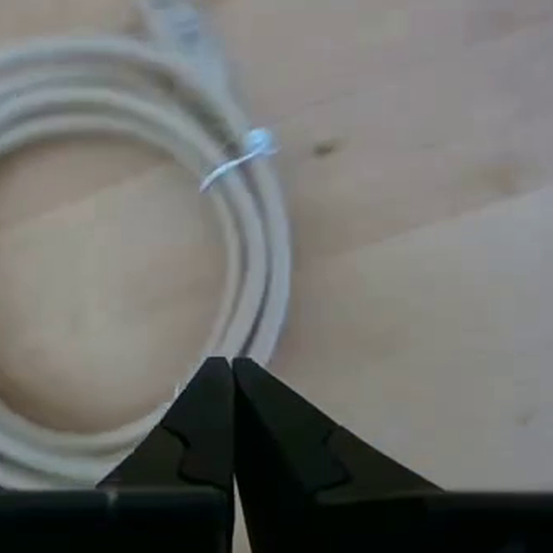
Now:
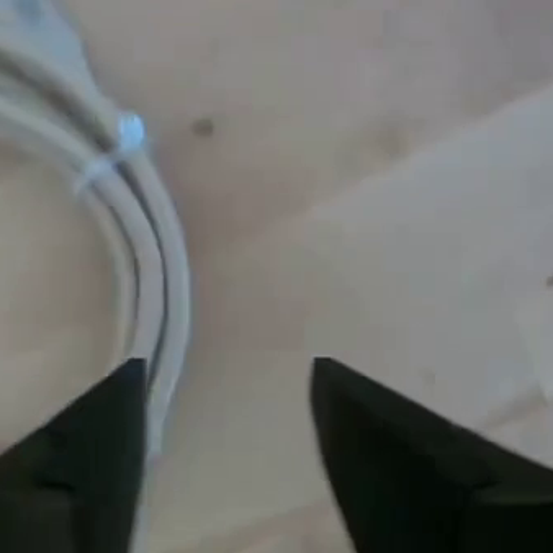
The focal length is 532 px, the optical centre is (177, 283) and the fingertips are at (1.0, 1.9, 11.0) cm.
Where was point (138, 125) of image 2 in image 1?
[264, 134]
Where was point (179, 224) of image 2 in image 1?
[287, 228]
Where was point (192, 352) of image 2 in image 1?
[281, 349]
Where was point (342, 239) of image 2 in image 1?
[445, 265]
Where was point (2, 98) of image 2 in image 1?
[154, 105]
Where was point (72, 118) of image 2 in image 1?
[208, 124]
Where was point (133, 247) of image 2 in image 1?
[244, 240]
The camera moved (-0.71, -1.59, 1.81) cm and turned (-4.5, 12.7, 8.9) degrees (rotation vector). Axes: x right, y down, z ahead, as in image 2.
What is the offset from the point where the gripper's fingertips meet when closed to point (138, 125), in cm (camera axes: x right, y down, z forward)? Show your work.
In image 1: (264, 134)
Lens distortion: small
Corrected for the turn = (264, 134) rotated by (4.5, -12.7, -8.9) degrees = (119, 86)
Parallax in y = 86 − 125 = -39 px
Pixels from centre = 86 − 283 = -197 px
Depth = (focal length × move down − pixels from centre × move ahead) ÷ parallax = (532 × (-1.59) − (-197) × 1.81) ÷ (-39) = (-845.88 − (-356.57)) ÷ (-39) = -489.31 ÷ (-39) = 12.5 cm
Right of the camera = (x − centre x) × depth ÷ focal length = (138 − 177) × 12.5 ÷ 532 = -0.9 cm
Down from the camera = (y − centre y) × depth ÷ focal length = (125 − 283) × 12.5 ÷ 532 = -3.7 cm
From the fingertips = (right, down, depth) − fingertips = (-0.9, -3.7, 12.5) − (1.0, 1.9, 11.0) = (-1.9, -5.6, 1.5) cm
Is that point where the fingertips would close? no
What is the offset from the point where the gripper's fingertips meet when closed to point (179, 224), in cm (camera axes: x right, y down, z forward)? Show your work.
In image 1: (287, 228)
Lens distortion: small
Corrected for the turn = (287, 228) rotated by (4.5, -12.7, -8.9) degrees = (156, 180)
Parallax in y = 180 − 224 = -44 px
Pixels from centre = 180 − 283 = -103 px
Depth = (focal length × move down − pixels from centre × move ahead) ÷ parallax = (532 × (-1.59) − (-103) × 1.81) ÷ (-44) = (-845.88 − (-186.43)) ÷ (-44) = -659.45 ÷ (-44) = 15.0 cm
Right of the camera = (x − centre x) × depth ÷ focal length = (179 − 177) × 15.0 ÷ 532 = 0.1 cm
Down from the camera = (y − centre y) × depth ÷ focal length = (224 − 283) × 15.0 ÷ 532 = -1.7 cm
From the fingertips = (right, down, depth) − fingertips = (0.1, -1.7, 15.0) − (1.0, 1.9, 11.0) = (-0.9, -3.6, 4.0) cm
Is that point where the fingertips would close? no
